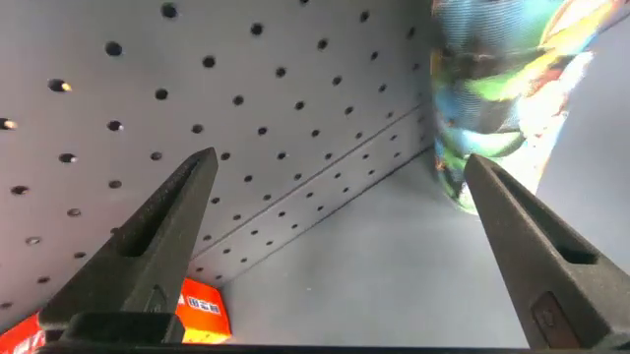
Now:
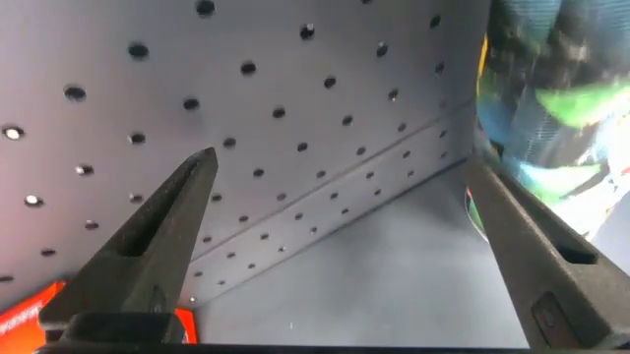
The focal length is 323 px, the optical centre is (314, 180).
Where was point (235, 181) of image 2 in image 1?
[261, 164]
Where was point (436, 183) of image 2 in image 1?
[418, 162]
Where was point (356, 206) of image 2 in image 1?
[355, 185]
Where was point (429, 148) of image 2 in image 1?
[411, 132]
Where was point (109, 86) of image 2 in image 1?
[179, 89]
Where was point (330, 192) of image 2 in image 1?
[334, 172]
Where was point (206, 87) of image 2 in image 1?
[246, 87]
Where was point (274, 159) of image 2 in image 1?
[291, 144]
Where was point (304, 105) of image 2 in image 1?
[315, 99]
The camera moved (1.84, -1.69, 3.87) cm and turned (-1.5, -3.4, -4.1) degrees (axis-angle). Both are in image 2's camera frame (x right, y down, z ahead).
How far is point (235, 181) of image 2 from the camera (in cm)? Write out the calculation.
Match in image 1: (261, 164)
Lens distortion: small
With the camera's turn undone = (261, 164) rotated by (1.5, 3.4, 4.1) degrees = (282, 153)
Parallax in x = 282 - 235 = 47 px
Pixels from centre = 282 - 314 = -32 px
Depth = (focal length * move right - pixels from centre * move ahead) / parallax = (323 * 1.84 - (-32) * 3.87) / 47 = (594.32 - (-123.84)) / 47 = 718.16 / 47 = 15.3 cm
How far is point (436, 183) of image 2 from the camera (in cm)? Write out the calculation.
Match in image 1: (418, 162)
Lens distortion: small
With the camera's turn undone = (418, 162) rotated by (1.5, 3.4, 4.1) degrees = (441, 161)
Parallax in y = 161 - 183 = -22 px
Pixels from centre = 161 - 180 = -19 px
Depth = (focal length * move down - pixels from centre * move ahead) / parallax = (323 * (-1.69) - (-19) * 3.87) / (-22) = (-545.87 - (-73.53)) / (-22) = -472.34 / (-22) = 21.5 cm
